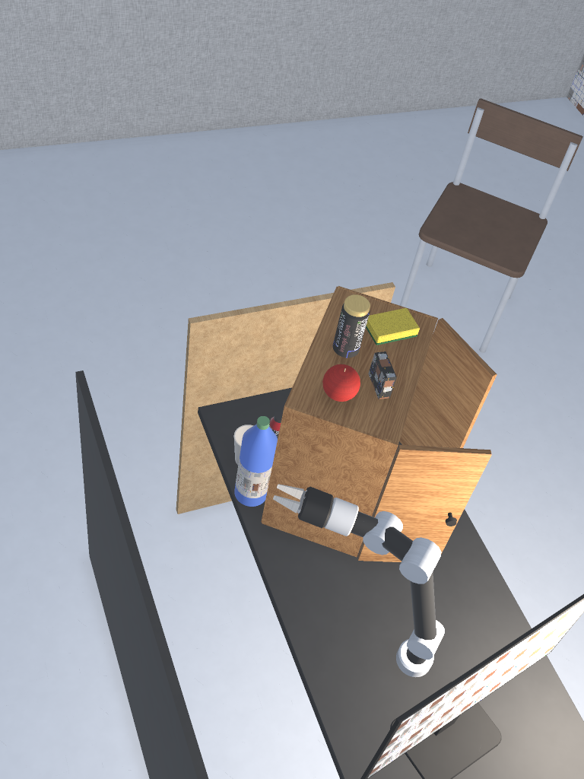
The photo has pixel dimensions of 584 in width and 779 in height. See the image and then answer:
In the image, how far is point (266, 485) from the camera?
2352 mm

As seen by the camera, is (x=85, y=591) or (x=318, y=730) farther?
(x=85, y=591)

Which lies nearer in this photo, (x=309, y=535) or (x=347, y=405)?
(x=347, y=405)

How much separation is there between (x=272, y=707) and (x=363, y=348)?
1.251m

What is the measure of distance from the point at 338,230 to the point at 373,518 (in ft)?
8.078

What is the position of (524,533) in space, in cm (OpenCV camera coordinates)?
(83.7, 51.9, 329.7)

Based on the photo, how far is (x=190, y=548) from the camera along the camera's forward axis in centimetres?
308.0

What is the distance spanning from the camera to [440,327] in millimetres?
2246

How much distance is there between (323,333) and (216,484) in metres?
1.099

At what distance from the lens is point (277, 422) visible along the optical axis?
248.1cm

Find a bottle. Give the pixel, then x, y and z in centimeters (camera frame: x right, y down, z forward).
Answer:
(255, 463), at (-8.9, 18.2, 225.1)

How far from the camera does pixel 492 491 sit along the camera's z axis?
11.155ft

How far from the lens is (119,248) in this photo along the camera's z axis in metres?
3.973

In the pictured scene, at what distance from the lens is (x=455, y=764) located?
6.653ft

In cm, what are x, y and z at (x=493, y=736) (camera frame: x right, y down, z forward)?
(45.9, 78.9, 208.0)

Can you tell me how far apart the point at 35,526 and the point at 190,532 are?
0.516 m

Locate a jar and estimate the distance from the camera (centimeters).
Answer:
(351, 325), 203.2 centimeters

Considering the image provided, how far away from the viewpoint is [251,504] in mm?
2393
